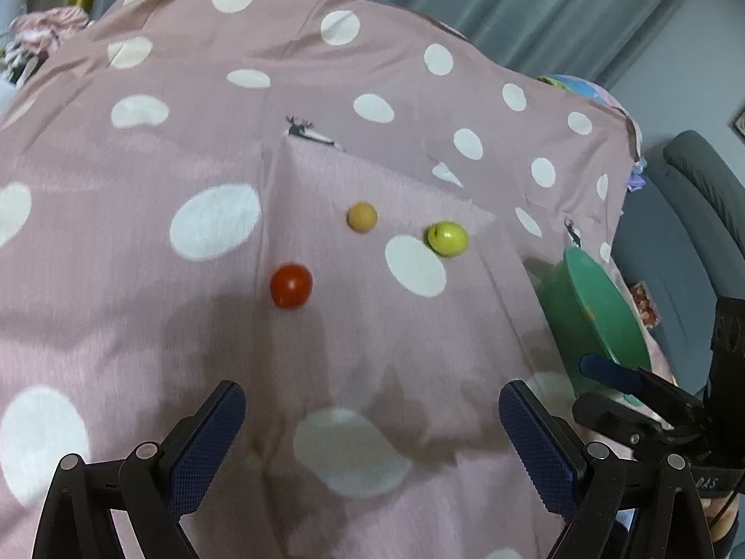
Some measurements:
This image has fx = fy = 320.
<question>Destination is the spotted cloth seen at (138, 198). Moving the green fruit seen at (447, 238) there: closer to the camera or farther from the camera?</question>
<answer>closer</answer>
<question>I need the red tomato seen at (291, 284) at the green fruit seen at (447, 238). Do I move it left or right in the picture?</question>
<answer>right</answer>
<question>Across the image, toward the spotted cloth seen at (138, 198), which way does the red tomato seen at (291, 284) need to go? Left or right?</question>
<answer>left</answer>
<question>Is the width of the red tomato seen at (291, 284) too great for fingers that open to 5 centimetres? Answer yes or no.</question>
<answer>no</answer>
